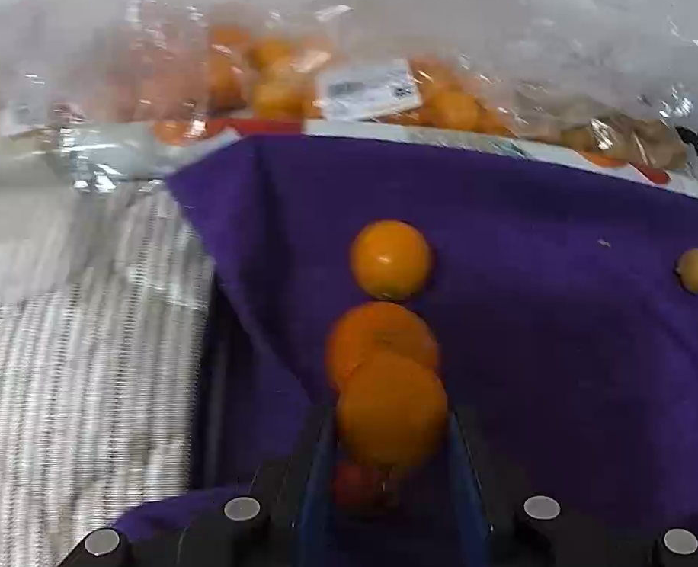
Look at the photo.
| point (390, 388) vs point (161, 269) nearer | Point (390, 388) |
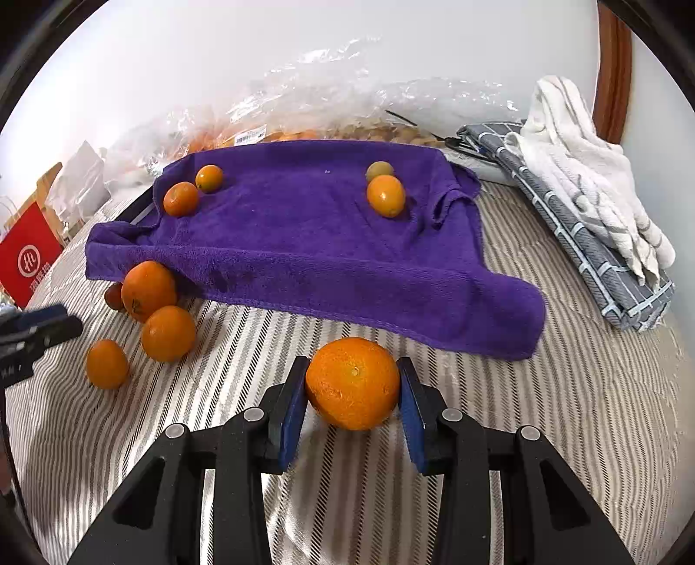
| point (152, 195) vs point (407, 313) nearer | Point (407, 313) |
